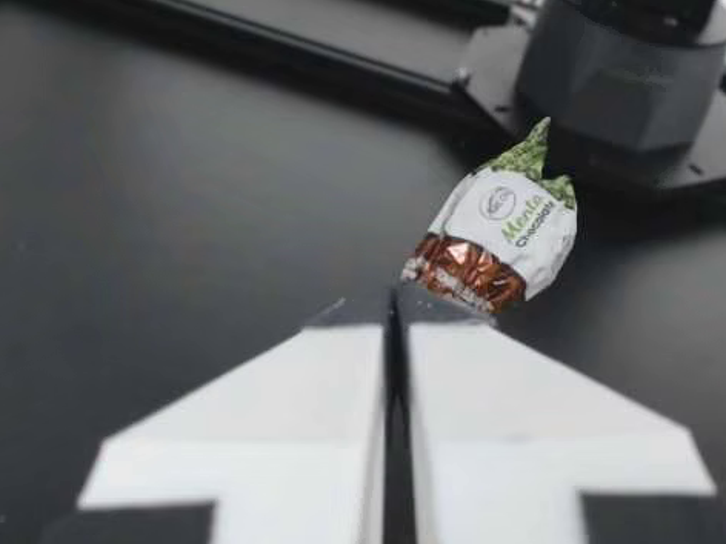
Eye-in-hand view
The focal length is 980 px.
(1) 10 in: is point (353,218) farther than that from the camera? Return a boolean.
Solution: True
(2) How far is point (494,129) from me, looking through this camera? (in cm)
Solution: Approx. 60.5 cm.
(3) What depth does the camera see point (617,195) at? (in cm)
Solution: Approx. 59.3 cm.
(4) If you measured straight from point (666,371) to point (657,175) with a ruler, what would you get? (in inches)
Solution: Approx. 6.0 in.
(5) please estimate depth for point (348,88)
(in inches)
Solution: Approx. 25.2 in.
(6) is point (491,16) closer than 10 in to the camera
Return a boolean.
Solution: False
